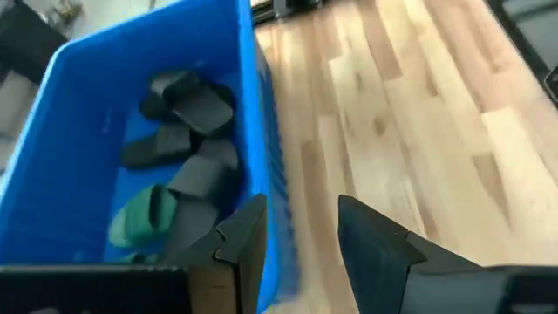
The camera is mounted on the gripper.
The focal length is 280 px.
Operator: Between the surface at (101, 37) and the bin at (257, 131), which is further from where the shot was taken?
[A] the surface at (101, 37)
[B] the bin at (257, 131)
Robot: A
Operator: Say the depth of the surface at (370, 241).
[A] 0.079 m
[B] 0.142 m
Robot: A
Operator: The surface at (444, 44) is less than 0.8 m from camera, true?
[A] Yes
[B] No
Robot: A
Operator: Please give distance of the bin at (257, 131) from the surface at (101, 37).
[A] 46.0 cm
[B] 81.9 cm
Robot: A
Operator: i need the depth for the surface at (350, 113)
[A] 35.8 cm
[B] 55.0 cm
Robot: B
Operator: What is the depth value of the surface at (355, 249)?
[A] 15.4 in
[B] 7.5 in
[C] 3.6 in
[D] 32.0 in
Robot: C
